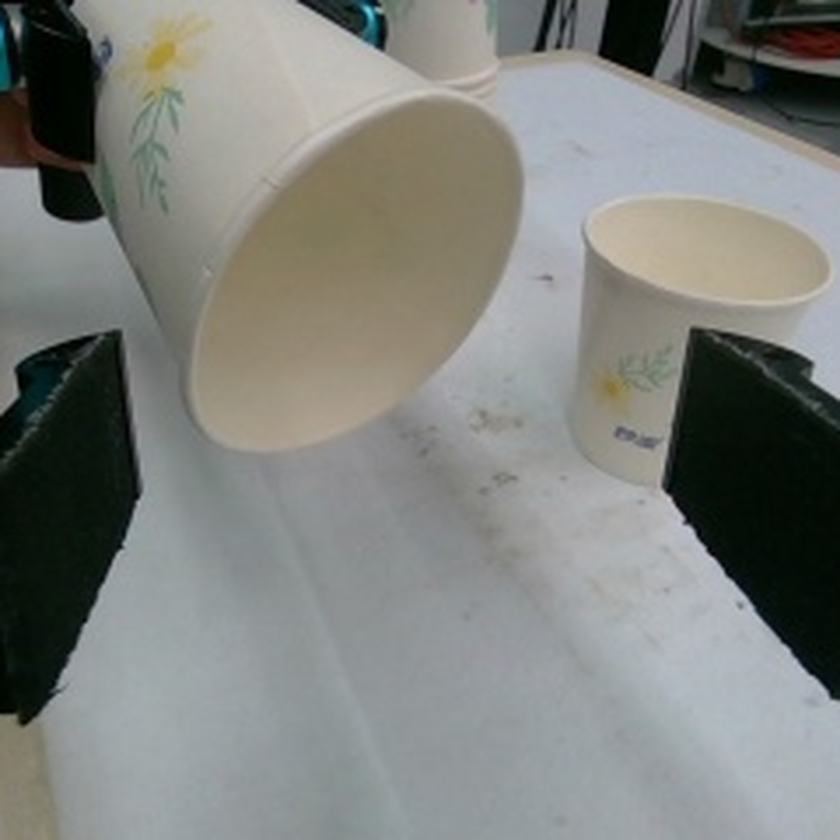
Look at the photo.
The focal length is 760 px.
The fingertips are 4.5 inches off the table.
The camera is 7.5 inches above the table.
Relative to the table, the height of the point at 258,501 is 0.0 inches.
